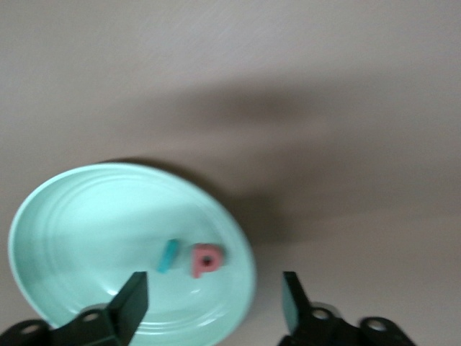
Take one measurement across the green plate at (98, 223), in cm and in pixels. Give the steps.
Actual span ~ 19.1 cm
Edges: (11, 225), (254, 283)
Apparent span = sqrt((254 - 11)**2 + (283 - 225)**2) = 250 px
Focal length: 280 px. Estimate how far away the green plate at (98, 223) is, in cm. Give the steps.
Depth = focal length * actual span / apparent span = 280 * 19.1 / 250 = 21.4 cm
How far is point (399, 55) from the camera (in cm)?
18.4
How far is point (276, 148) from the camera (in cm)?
21.1
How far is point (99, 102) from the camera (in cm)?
20.4
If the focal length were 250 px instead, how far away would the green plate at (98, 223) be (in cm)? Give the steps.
Depth = focal length * actual span / apparent span = 250 * 19.1 / 250 = 19.1 cm
